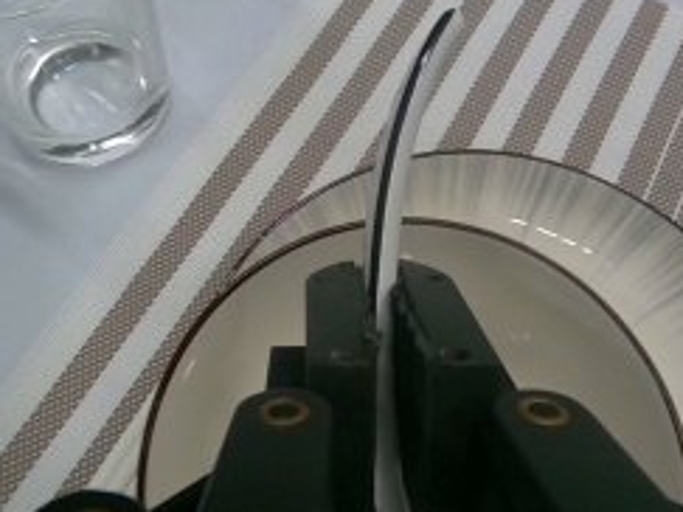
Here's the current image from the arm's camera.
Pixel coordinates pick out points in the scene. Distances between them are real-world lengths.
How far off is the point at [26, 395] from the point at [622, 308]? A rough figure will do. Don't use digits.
Twenty centimetres
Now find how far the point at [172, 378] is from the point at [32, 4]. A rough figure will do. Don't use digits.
Ten centimetres
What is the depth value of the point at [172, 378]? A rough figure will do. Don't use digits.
Thirteen centimetres
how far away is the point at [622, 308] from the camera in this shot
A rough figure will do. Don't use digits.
Twenty-one centimetres
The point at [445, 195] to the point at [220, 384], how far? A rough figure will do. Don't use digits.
Eleven centimetres
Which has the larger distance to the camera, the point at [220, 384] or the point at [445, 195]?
The point at [445, 195]
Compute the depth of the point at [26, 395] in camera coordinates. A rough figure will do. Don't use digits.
Twenty centimetres
